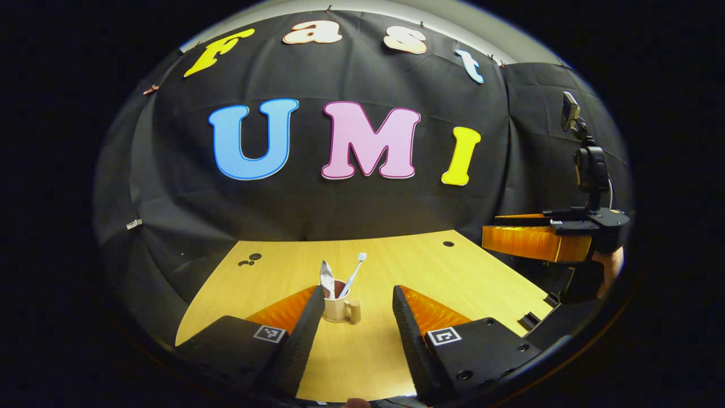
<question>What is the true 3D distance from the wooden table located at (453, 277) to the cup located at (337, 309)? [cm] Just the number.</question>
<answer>41.4</answer>
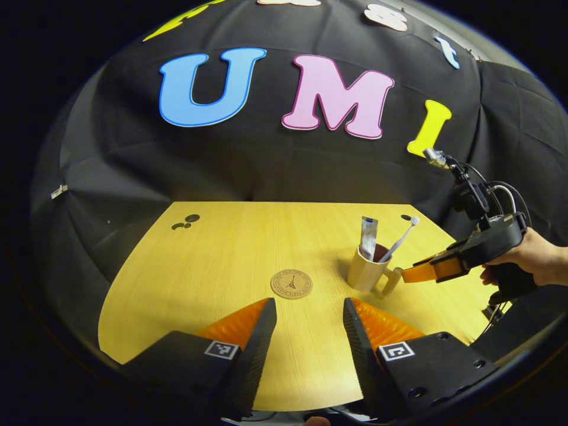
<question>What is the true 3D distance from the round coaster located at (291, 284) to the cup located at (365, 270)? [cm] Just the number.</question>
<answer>16.1</answer>
